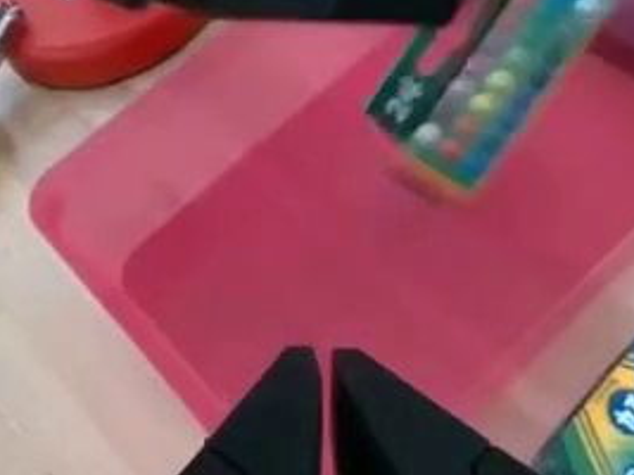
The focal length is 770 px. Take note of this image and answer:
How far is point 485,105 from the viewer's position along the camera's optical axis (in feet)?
0.753

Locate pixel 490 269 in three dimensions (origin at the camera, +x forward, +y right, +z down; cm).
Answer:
(33.1, 7.2, 1.4)

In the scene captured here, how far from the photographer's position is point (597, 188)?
340mm

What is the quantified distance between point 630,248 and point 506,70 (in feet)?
0.399

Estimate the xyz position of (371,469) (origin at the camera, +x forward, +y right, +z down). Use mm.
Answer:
(83, 6, 25)

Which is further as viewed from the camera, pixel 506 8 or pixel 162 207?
pixel 162 207

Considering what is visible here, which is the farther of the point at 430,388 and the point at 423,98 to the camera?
the point at 430,388

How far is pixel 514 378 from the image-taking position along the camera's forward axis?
0.306 meters

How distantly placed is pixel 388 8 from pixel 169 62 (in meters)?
0.240

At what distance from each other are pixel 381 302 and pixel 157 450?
4.44 inches

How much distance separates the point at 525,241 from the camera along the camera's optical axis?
334 mm

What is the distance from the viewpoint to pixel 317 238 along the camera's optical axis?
1.162 feet

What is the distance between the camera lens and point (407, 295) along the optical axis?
0.332m

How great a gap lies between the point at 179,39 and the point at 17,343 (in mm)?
188

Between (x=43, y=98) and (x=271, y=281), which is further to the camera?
(x=43, y=98)

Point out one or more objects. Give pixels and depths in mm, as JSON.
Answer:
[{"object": "small yellow-and-green cardboard crayon box", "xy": [487, 55], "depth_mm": 228}, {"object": "shallow pink plastic bin", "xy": [212, 245], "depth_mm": 362}]

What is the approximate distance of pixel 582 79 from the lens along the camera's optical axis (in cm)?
36.9

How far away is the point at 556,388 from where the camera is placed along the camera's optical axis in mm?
301
